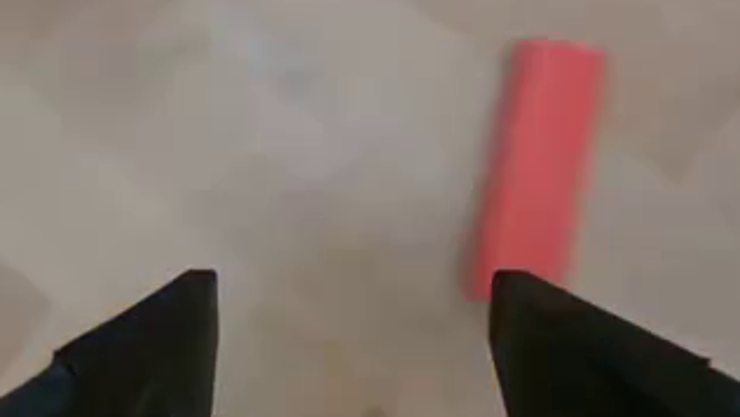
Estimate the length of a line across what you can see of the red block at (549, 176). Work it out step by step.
Physical size ≈ 2.8 cm
Endpoints: (488, 164), (585, 184)
Apparent size = √((585 - 488)² + (184 - 164)²) = 99 px
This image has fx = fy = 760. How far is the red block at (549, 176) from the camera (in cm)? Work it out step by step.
Distance from the camera = focal length · physical size / apparent size = 760 · 2.8 / 99 = 21.5 cm
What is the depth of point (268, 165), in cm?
23.5
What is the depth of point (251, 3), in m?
0.242
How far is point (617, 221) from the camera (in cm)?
22.6
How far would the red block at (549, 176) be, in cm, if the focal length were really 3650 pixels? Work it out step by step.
Distance from the camera = focal length · physical size / apparent size = 3650 · 2.8 / 99 = 103.2 cm
